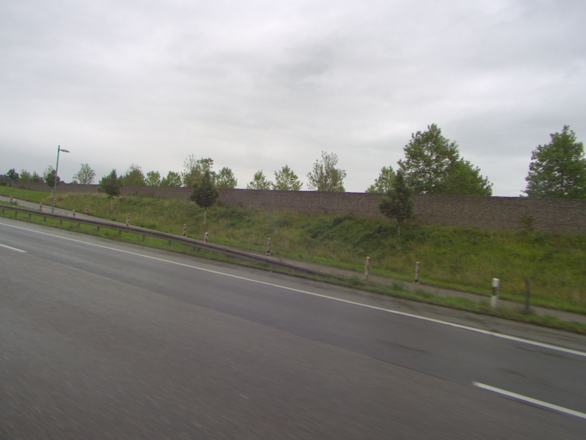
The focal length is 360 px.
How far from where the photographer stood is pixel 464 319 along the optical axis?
9112 mm

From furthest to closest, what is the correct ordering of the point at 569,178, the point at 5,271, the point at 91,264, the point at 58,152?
the point at 58,152, the point at 569,178, the point at 91,264, the point at 5,271

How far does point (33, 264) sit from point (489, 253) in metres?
22.9

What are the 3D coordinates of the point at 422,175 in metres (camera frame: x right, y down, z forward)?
(12.42, -4.05, 35.56)

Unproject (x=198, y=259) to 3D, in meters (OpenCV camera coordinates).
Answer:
(-3.87, 1.54, 14.49)

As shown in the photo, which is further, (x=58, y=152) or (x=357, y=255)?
(x=58, y=152)

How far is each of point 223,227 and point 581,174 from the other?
3015cm

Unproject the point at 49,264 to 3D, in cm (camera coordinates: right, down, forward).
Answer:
(-580, 103, 829)

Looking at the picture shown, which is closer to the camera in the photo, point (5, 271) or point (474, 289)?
point (5, 271)

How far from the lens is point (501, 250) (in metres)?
22.3

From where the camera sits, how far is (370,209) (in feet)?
98.5

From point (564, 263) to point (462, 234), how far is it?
5.70 meters

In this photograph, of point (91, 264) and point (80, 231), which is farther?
point (80, 231)

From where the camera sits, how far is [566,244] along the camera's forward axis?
2143cm

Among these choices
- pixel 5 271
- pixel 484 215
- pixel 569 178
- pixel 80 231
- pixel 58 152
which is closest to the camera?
pixel 5 271

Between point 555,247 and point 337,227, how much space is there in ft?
45.7

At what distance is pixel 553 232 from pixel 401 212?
8.54 m

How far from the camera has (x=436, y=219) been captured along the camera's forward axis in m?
26.8

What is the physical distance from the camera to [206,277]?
9925 mm

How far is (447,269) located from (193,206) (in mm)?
29748

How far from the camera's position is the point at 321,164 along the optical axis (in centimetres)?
3561

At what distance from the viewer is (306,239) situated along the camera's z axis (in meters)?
29.6

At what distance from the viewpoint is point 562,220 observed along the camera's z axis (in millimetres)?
22512
